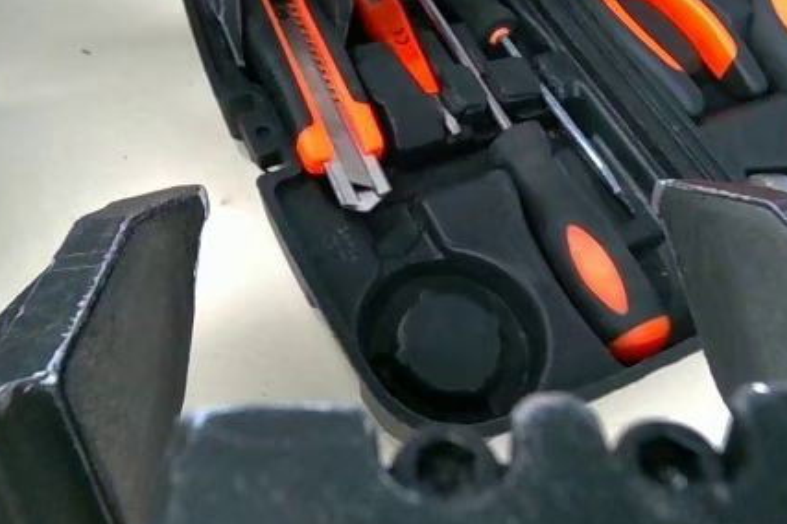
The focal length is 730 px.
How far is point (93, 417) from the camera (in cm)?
6.1
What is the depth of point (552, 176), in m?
0.253
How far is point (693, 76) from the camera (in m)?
0.296
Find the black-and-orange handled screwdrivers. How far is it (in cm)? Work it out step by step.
Position in the image: (577, 231)
Edges: (507, 129), (651, 355)
Span in pixels = √((651 - 507)² + (355 - 129)²) = 268 px
Real span ≈ 8.9 cm
Depth = focal length · real span / span in pixels = 730 · 8.9 / 268 = 24.2 cm
